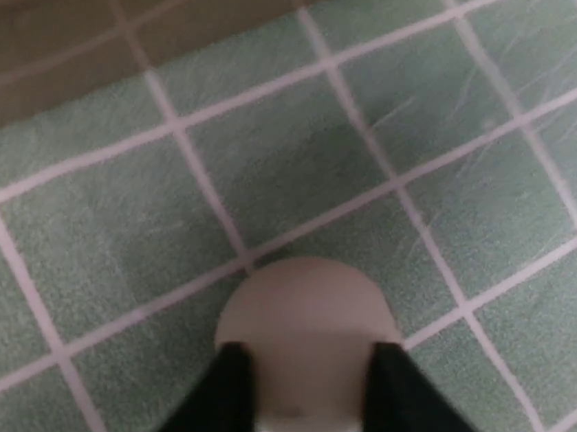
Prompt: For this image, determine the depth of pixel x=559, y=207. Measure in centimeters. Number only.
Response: 18.7

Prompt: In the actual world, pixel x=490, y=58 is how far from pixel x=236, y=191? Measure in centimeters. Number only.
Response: 9.7

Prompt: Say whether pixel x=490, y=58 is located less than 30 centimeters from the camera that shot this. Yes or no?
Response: Yes

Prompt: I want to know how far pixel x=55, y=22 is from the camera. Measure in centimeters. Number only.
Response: 16.2

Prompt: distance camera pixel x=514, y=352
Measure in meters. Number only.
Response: 0.168

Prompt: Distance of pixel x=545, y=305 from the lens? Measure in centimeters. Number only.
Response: 17.5

